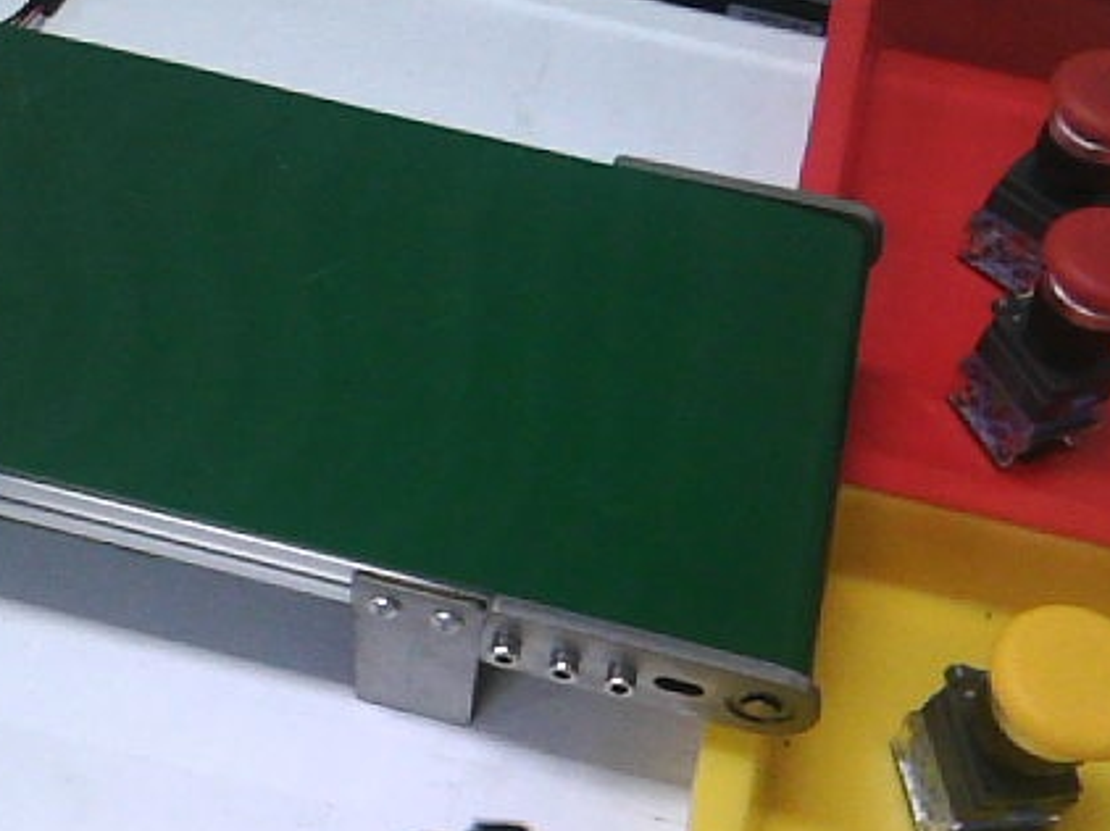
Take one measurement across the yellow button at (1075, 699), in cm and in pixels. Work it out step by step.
Physical span ≈ 3.6 cm
Edge pixels: (1075, 608), (1075, 761)
Span in pixels = 761 − 608 = 153 px
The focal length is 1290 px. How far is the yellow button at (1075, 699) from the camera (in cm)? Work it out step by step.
Depth = focal length × physical span ÷ span in pixels = 1290 × 3.6 ÷ 153 = 30.4 cm
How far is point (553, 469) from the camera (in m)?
0.319
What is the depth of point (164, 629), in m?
0.371
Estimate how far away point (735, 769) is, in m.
0.323
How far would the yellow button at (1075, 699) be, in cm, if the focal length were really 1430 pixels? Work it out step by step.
Depth = focal length × physical span ÷ span in pixels = 1430 × 3.6 ÷ 153 = 33.6 cm
